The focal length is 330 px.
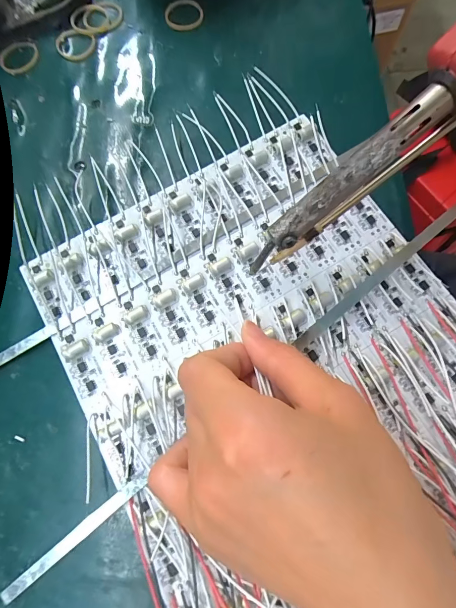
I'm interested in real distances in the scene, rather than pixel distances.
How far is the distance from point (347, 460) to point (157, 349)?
111 millimetres

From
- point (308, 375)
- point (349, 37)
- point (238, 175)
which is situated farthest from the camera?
point (349, 37)

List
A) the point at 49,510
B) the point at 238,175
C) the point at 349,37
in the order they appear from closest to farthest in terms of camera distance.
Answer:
the point at 49,510, the point at 238,175, the point at 349,37

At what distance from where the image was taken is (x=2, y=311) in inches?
7.50

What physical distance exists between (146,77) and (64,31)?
0.280 feet

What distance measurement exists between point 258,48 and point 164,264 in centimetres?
17.8

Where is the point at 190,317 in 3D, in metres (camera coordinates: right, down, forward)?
(-0.020, 0.007, 0.182)

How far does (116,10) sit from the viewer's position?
25.1 centimetres

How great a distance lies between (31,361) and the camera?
0.182m

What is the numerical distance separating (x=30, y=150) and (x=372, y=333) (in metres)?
0.247

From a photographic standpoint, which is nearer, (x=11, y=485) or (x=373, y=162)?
(x=373, y=162)

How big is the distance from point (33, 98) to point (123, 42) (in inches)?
3.10

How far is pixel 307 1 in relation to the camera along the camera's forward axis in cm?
23.3

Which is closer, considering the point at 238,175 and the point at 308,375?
the point at 308,375

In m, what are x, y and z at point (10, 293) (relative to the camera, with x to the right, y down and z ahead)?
(-0.127, -0.007, 0.193)

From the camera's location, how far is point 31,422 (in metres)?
0.174

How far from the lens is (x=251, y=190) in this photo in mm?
196

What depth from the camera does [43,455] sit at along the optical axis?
16.9 cm

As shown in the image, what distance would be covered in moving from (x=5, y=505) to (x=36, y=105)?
0.250 meters

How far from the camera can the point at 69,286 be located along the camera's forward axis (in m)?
0.188

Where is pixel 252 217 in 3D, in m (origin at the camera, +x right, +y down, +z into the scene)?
(0.015, -0.051, 0.190)

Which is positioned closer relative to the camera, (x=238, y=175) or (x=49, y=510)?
(x=49, y=510)

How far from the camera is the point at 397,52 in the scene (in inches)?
42.55
